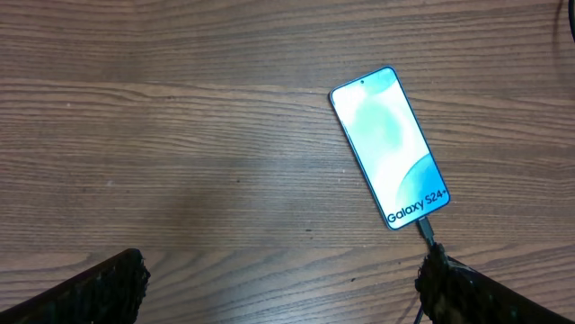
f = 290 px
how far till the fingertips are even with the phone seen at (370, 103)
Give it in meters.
Only counting the approach direction, the phone seen at (370, 103) is forward of the fingertip plane by 0.223 meters.

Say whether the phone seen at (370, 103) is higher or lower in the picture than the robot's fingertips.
In the picture, the phone seen at (370, 103) appears higher than the robot's fingertips.

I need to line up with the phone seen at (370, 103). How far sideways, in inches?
The TCP must translate sideways to align with the phone seen at (370, 103), by 3.3 inches to the right.

